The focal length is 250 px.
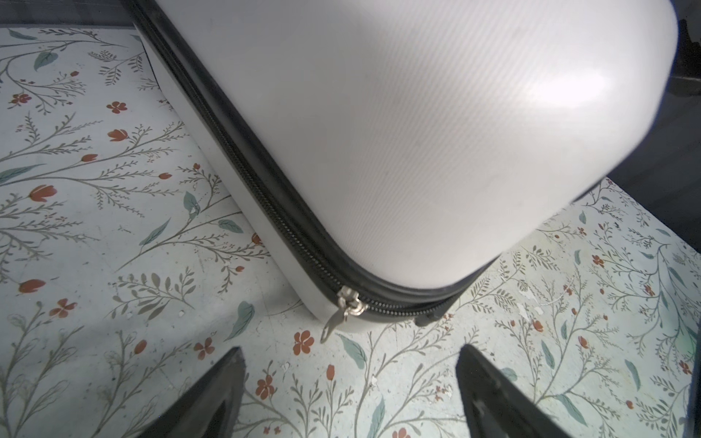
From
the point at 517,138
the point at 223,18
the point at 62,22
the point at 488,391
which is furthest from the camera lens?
the point at 62,22

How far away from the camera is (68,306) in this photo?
16.3 cm

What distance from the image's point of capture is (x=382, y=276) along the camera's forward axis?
0.097m

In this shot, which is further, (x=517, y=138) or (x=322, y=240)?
(x=322, y=240)

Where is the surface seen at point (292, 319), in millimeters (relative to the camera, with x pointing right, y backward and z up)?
(-47, -198, -76)

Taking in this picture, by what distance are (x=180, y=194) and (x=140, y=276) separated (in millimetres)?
74

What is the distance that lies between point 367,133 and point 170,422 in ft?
0.279

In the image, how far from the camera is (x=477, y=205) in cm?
6.3

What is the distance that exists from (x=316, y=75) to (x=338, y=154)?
0.022 metres

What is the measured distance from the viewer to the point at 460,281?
0.108m

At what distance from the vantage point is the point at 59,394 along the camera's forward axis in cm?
14.2

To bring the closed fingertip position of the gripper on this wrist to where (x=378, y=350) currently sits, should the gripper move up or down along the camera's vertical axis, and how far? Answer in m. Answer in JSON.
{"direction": "down", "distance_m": 0.051}

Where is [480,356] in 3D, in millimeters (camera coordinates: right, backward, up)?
(45, -85, -44)

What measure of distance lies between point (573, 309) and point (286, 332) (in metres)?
0.327

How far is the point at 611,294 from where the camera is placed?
12.54 inches

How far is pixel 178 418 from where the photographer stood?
2.45 inches

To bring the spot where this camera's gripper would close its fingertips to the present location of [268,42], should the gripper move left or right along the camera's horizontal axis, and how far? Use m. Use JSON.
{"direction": "left", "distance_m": 0.027}

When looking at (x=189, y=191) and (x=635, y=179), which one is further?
(x=635, y=179)

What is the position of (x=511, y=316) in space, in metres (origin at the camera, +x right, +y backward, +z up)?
(0.169, -0.259, -0.096)

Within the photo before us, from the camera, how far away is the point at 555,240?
346 millimetres

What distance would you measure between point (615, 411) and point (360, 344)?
260mm

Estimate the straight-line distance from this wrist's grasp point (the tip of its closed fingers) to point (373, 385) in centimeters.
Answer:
12.0

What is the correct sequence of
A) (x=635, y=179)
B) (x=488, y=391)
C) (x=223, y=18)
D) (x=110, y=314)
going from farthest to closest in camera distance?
(x=635, y=179) → (x=110, y=314) → (x=223, y=18) → (x=488, y=391)

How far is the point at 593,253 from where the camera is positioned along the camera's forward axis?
1.159 feet

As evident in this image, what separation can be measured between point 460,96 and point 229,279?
20.5 centimetres

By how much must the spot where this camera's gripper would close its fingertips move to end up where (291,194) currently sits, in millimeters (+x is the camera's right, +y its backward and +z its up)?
(-26, -15, 61)

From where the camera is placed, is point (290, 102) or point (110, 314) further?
point (110, 314)
